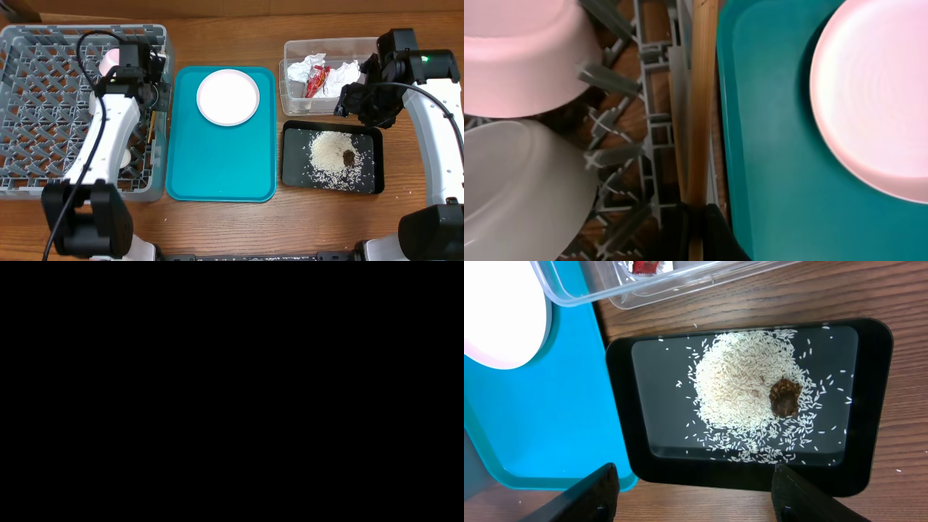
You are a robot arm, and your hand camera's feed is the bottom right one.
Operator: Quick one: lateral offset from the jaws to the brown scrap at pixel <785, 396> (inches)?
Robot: Right by 3.7 in.
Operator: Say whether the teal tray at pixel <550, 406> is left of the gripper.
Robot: Yep.
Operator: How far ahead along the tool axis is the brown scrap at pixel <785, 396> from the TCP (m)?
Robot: ~0.151 m.
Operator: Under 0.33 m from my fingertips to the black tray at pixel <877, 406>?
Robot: Yep.
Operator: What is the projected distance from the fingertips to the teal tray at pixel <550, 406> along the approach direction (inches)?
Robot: ~9.2 in.
